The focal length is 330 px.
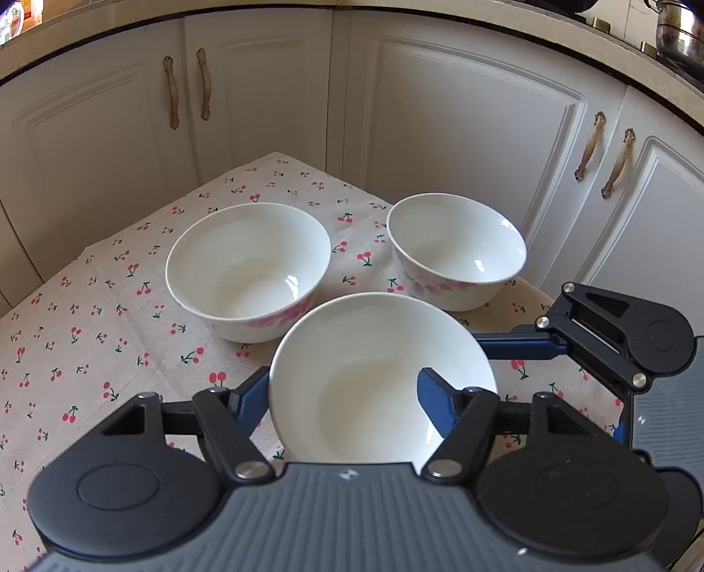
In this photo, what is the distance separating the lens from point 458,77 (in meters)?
0.503

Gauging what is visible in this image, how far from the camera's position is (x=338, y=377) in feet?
0.553

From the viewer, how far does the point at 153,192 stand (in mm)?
519

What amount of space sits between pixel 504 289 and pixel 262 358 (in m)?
0.209

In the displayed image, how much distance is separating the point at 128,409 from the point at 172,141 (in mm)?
582

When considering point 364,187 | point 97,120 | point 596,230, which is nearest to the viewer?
point 97,120

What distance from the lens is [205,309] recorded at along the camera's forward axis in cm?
22.1

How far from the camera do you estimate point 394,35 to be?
1.700 feet

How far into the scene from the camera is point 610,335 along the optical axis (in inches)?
4.94

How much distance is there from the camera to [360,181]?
0.837 metres

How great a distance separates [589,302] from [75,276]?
416 millimetres

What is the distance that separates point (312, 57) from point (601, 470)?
2.689 ft

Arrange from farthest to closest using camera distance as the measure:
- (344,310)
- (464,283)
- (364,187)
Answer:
(364,187) → (464,283) → (344,310)

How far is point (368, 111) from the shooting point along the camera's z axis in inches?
27.11

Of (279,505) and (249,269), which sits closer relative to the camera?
(279,505)

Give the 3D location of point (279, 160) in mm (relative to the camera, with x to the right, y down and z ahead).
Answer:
(-91, -178, 398)

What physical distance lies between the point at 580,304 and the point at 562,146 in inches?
19.37

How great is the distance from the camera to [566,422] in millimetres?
74

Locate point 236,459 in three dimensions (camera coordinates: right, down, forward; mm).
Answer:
(-24, 35, 62)

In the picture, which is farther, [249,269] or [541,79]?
[541,79]

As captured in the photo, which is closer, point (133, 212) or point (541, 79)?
point (541, 79)

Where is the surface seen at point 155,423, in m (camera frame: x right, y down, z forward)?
(-0.052, 0.034, 0.072)

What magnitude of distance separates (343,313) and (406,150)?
0.632 metres
